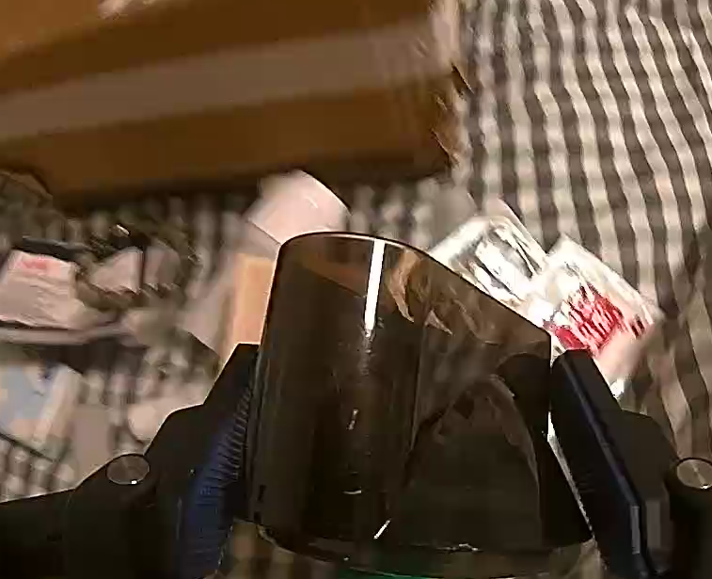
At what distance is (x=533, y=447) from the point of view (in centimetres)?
9.8

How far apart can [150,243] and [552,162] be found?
227 millimetres

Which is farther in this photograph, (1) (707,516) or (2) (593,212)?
(2) (593,212)

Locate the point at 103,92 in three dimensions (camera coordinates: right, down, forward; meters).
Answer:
(-0.120, -0.087, 0.242)

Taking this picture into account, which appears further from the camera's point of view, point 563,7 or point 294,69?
point 563,7

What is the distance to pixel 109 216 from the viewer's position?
336 millimetres

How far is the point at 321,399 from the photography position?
0.09 meters

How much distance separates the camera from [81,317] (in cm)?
28.7

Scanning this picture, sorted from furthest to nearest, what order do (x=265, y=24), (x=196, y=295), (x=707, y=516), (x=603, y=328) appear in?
(x=196, y=295), (x=603, y=328), (x=265, y=24), (x=707, y=516)

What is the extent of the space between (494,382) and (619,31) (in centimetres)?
31.7

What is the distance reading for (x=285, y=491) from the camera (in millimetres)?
88

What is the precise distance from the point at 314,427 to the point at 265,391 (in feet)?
0.04

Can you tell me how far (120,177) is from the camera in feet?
0.99

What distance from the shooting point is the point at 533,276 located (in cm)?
25.9

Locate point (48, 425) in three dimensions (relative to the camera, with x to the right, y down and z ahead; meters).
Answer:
(-0.165, 0.077, 0.275)

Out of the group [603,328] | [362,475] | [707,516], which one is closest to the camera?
[707,516]

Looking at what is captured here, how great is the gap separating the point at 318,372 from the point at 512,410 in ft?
0.12

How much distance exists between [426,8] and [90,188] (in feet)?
0.72

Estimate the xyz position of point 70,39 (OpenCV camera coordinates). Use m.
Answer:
(-0.127, -0.102, 0.213)

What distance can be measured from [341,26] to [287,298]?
0.15 m

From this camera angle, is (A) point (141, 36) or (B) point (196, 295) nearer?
(A) point (141, 36)

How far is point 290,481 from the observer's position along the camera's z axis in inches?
3.46

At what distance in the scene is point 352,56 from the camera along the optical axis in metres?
0.22
